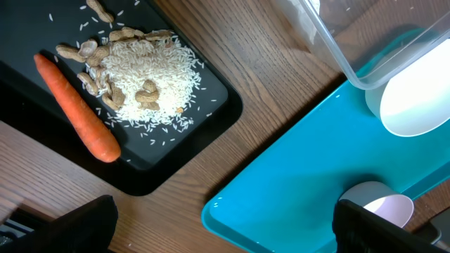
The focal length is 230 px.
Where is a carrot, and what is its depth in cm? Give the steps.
Location: (77, 109)
Endpoints: (65, 114), (84, 101)
Size in the image = sqrt((84 - 65)**2 + (114 - 101)**2) = 23 px
Actual size ~ 2.3 cm
Depth = focal length * actual size / size in the image = 230 * 2.3 / 23 = 23.0 cm
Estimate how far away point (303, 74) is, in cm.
28.7
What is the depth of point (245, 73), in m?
0.275
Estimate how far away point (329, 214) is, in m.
0.423
